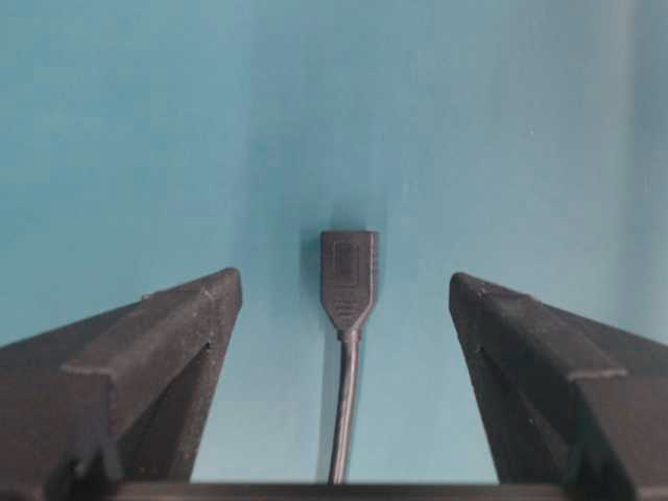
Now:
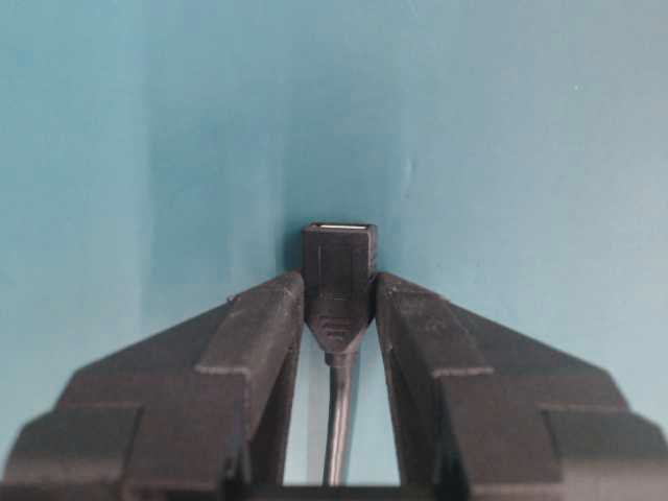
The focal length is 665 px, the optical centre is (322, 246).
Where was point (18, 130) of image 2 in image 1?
[99, 129]
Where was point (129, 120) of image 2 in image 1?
[186, 125]
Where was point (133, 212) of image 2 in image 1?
[181, 196]
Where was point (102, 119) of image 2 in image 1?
[165, 124]
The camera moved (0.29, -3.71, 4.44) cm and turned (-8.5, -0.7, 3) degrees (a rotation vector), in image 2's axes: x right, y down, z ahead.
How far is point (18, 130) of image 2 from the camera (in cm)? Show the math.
Same point in image 1: (99, 129)
Lens distortion: small
Corrected for the turn = (99, 129) rotated by (8.5, 0.7, -3) degrees = (91, 37)
Parallax in y = 37 − 130 = -93 px
Pixels from centre = 37 − 246 = -209 px
Depth = (focal length × move down − pixels from centre × move ahead) / parallax = (665 × (-3.71) − (-209) × 4.44) / (-93) = (-2467.15 − (-927.96)) / (-93) = -1539.19 / (-93) = 16.6 cm
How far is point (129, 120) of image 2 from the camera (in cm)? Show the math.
Same point in image 1: (186, 125)
Lens distortion: small
Corrected for the turn = (186, 125) rotated by (8.5, 0.7, -3) degrees = (180, 27)
Parallax in y = 27 − 120 = -93 px
Pixels from centre = 27 − 246 = -219 px
Depth = (focal length × move down − pixels from centre × move ahead) / parallax = (665 × (-3.71) − (-219) × 4.44) / (-93) = (-2467.15 − (-972.36)) / (-93) = -1494.79 / (-93) = 16.1 cm
